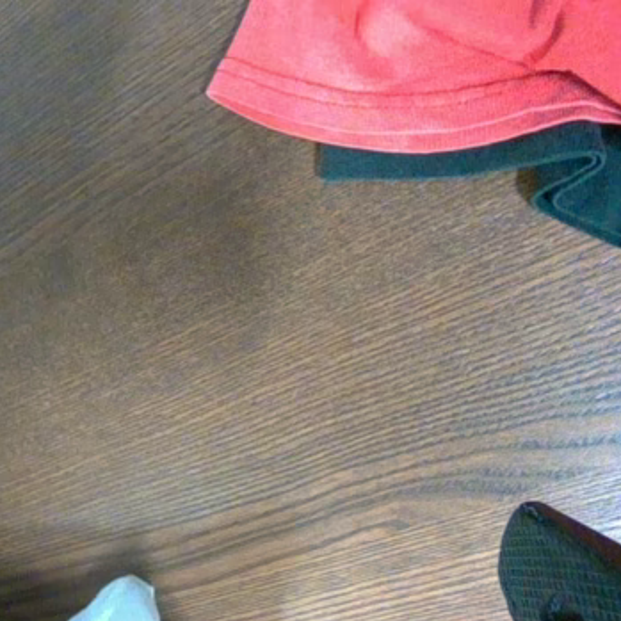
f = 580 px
Could you tell me the side and height adjustment to line the gripper up with the dark green garment at (616, 193)?
(1) 12.4cm to the right, then 3.1cm down
(2) 12.4cm to the left, then 3.1cm down
(3) 12.4cm to the right, then 3.1cm up
(4) 12.4cm to the left, then 3.1cm up
(3)

How far forward until the jaws are level with the dark green garment at (616, 193)?
(1) 6.4cm
(2) 11.6cm
(2)

Is the red garment at (419, 77) to your left, gripper-wise?
(1) No
(2) Yes
(1)

